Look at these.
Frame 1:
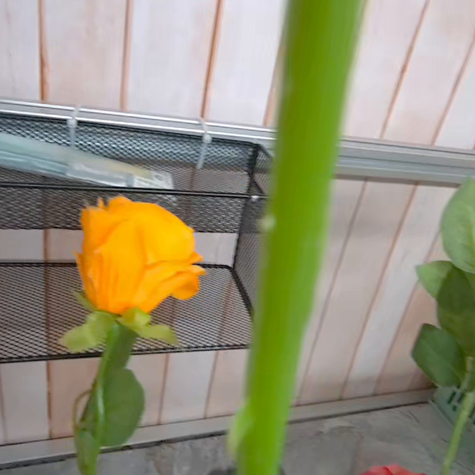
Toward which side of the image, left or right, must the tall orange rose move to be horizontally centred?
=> right
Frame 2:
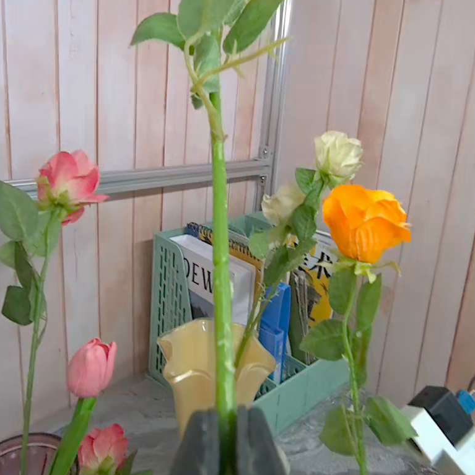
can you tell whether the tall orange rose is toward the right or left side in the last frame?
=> right
